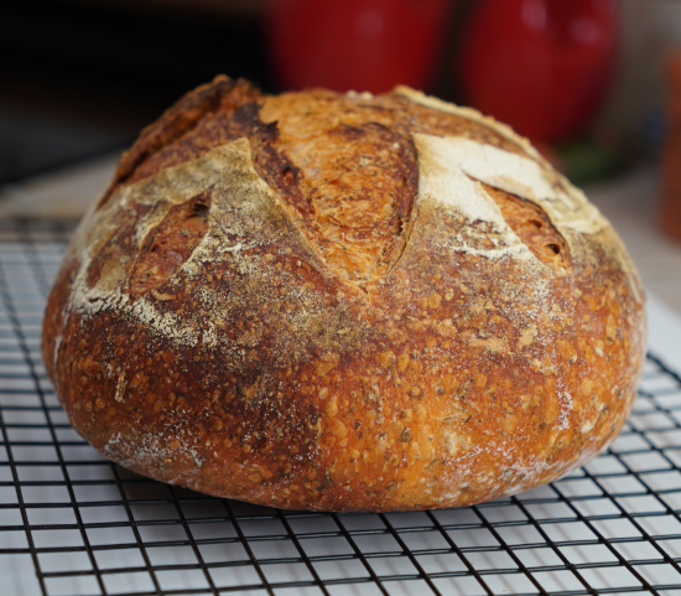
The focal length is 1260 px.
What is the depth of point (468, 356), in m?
0.452
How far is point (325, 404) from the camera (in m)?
0.441
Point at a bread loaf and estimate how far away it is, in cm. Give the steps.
Position in the image: (344, 305)
Endpoints: (57, 285), (641, 330)
Span in the image = sqrt((641 - 57)**2 + (330 - 285)**2) = 586 px
True span ~ 21.5 cm
Depth = focal length * true span / span in the image = 1260 * 21.5 / 586 = 46.2 cm
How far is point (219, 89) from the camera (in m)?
0.540
